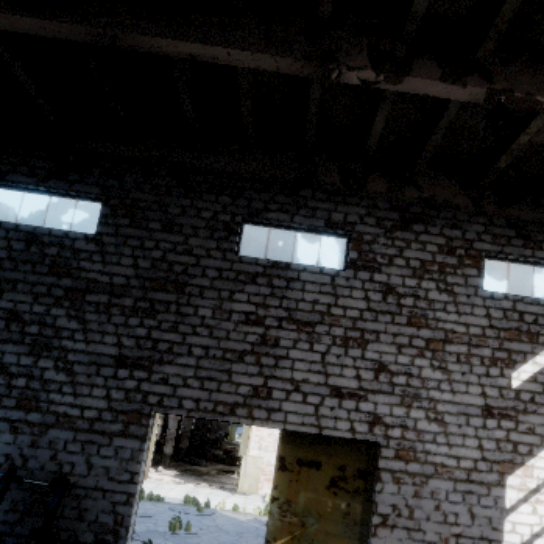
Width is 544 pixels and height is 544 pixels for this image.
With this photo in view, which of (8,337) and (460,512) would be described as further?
(8,337)

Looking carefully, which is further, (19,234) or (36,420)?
(19,234)

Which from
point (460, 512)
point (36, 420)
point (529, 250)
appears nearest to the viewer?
point (460, 512)

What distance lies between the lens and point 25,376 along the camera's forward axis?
12.1 meters

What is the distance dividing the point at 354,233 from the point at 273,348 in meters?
3.68

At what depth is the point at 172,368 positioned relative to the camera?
39.6ft

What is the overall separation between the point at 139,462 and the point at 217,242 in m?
5.64

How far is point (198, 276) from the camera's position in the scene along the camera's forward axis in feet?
41.7

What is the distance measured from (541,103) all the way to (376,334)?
19.9 feet

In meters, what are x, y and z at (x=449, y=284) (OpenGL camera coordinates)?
(4.59, -0.36, -12.59)

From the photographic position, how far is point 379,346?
1215 centimetres

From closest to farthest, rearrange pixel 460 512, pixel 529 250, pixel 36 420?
pixel 460 512 → pixel 36 420 → pixel 529 250

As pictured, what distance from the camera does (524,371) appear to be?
1192 centimetres

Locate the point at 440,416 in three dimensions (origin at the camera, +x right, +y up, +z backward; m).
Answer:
(4.12, -3.56, -11.64)

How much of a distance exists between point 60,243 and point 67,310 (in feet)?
5.73

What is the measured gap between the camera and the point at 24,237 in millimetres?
13056

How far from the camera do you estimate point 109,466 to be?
37.5 feet

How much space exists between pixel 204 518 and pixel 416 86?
61.2 ft

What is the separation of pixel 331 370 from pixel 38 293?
292 inches

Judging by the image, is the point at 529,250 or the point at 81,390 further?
the point at 529,250

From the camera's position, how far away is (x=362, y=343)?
12.2 m

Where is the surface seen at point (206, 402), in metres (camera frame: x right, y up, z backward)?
(-1.55, -3.17, -11.82)

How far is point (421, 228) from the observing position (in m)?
13.0
